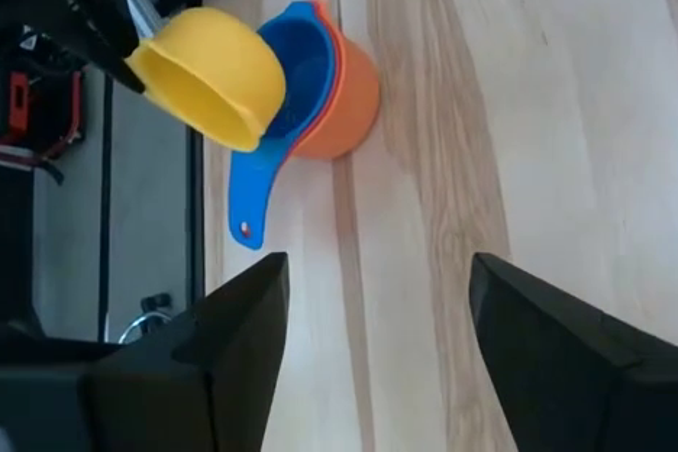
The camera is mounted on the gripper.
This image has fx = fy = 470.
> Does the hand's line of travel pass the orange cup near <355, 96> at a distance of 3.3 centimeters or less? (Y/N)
Y.
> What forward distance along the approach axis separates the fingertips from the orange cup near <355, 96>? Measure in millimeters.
174 millimeters.
